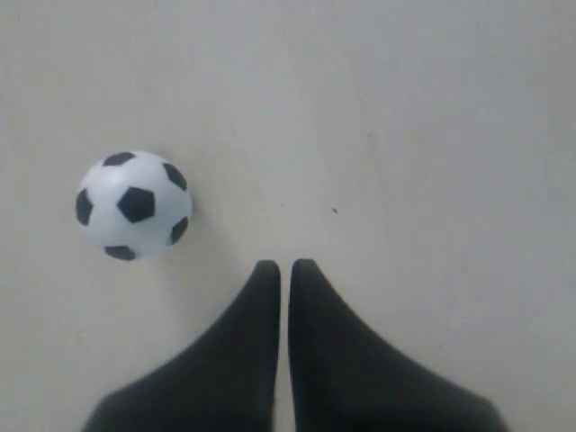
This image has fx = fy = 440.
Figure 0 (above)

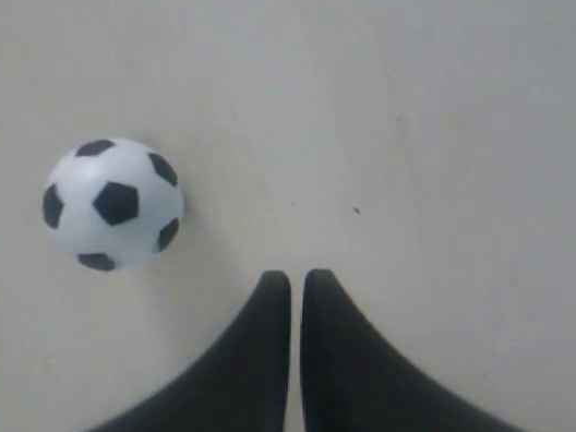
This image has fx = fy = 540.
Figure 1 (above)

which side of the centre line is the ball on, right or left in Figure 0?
left

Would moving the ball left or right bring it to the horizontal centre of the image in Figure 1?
right

